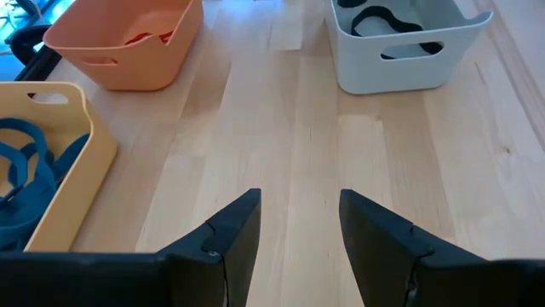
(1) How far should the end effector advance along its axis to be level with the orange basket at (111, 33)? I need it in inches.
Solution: 13.8 inches.
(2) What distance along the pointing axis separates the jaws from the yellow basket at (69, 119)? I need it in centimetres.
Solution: 20.8 centimetres.
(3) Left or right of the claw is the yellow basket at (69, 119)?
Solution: Left.
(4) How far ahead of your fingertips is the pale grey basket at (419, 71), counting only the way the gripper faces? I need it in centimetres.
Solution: 20.3 centimetres.
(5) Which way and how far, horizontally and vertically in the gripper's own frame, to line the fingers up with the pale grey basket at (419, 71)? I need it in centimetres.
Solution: Right 14.0 centimetres and up 4.1 centimetres.
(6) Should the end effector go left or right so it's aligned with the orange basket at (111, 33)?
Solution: Left.
